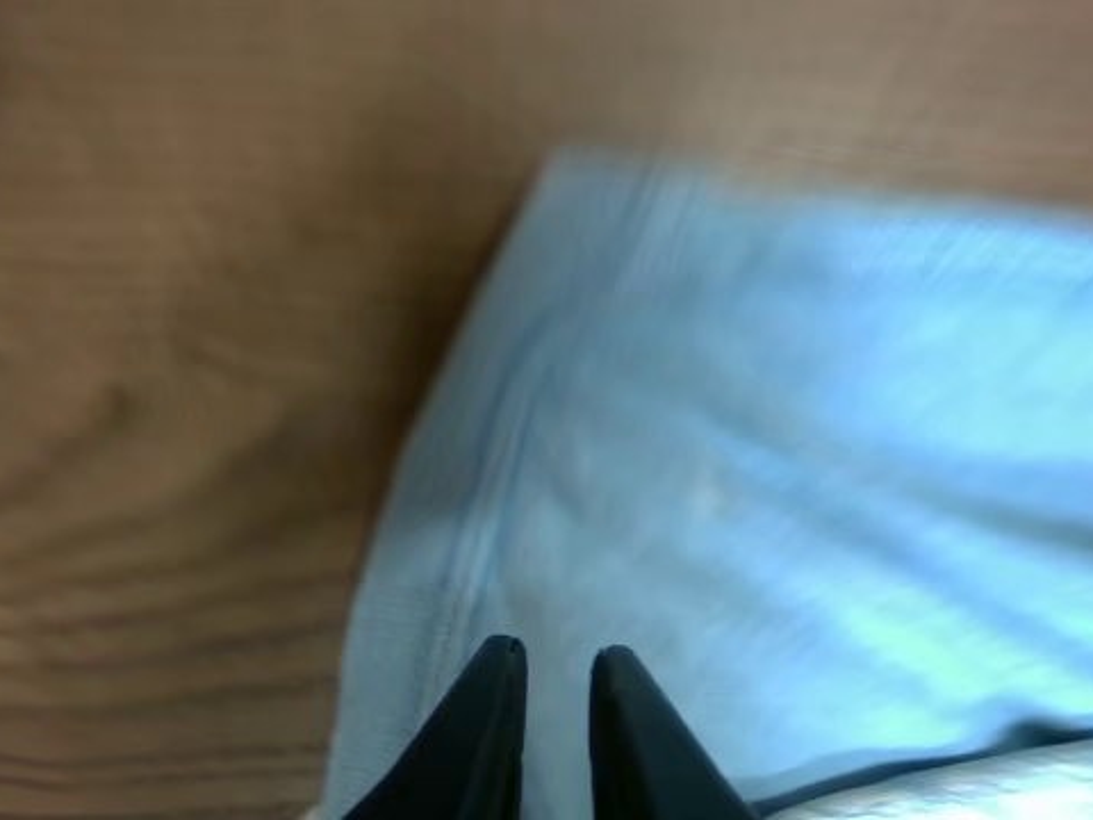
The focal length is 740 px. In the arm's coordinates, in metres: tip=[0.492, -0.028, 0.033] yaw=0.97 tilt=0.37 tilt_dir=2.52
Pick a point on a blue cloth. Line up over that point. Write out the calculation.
Blue cloth: at (850, 443)
Going straight down, the gripper lands at: (555, 585)
Error right in the image ≈ 0.051 m
Error up in the image ≈ 0.026 m
Image right, in the arm's axes = (cos(yaw), sin(yaw)) = (cos(0.97), sin(0.97)) = (0.565, 0.825)
Image up, in the arm's axes = (-sin(yaw), cos(yaw)) = (-0.825, 0.565)
Move = error right × image right + error up × image up = 0.051 × (0.565, 0.825) + 0.026 × (-0.825, 0.565) = (0.007, 0.057) m
Goal = tip + move = (0.492, -0.028) + (0.007, 0.057) = (0.499, 0.029) m
Length of the move = √(0.007² + 0.057²) = 0.057 m
Lined up before moving (within 0.02 m)? 0.057 ≥ 0.02, so no
